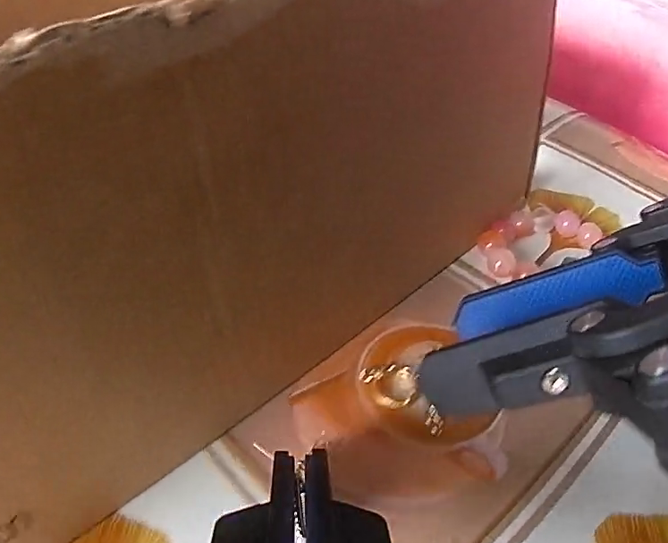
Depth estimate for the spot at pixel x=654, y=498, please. Maybe 117 millimeters.
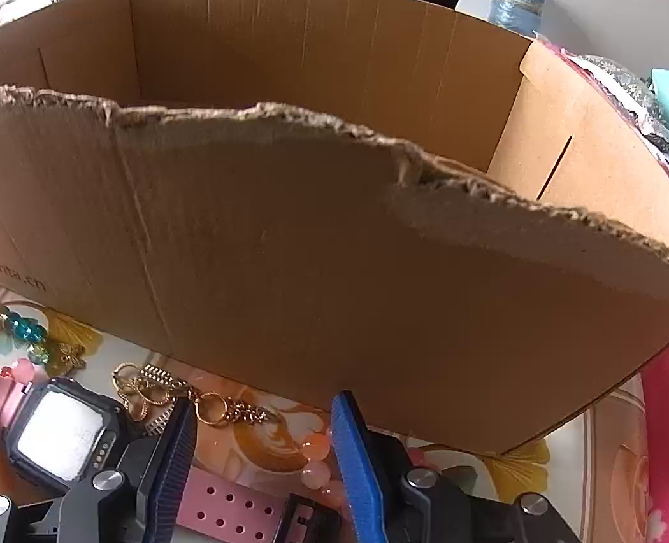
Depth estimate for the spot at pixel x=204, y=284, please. Maybe 98 millimeters.
